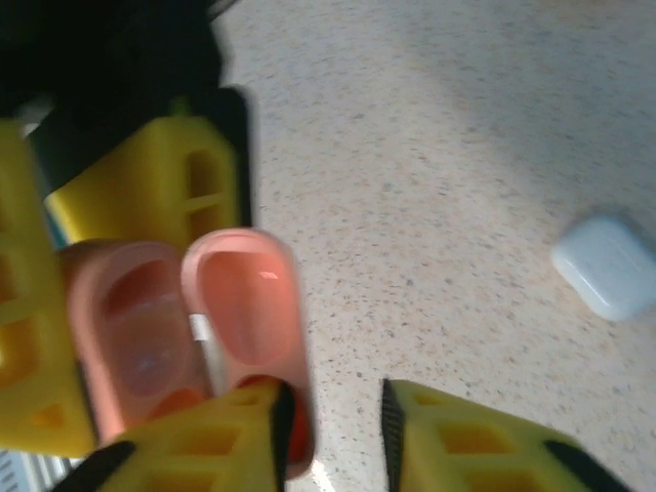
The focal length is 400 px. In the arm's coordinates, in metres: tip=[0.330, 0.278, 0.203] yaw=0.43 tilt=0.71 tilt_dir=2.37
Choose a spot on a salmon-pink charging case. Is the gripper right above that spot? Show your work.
Salmon-pink charging case: at (139, 356)
Spot straight below the gripper: (335, 399)
Offset right in the image ≈ -0.027 m
Offset up in the image ≈ 0.011 m
Image right, in the arm's axes = (cos(yaw), sin(yaw)) = (cos(0.43), sin(0.43)) = (0.909, 0.417)
Image up, in the arm's axes = (-sin(yaw), cos(yaw)) = (-0.417, 0.909)
Move = offset right * image right + offset up * image up = -0.027 * (0.909, 0.417) + 0.011 * (-0.417, 0.909) = (-0.029, -0.001) m
Target = tip + move = (0.330, 0.278) + (-0.029, -0.001) = (0.301, 0.277) m
Length of the move = sqrt((-0.029)^2 + (-0.001)^2) = 0.029 m
Lined up (within 0.02 m)? 0.029 >= 0.02, so no
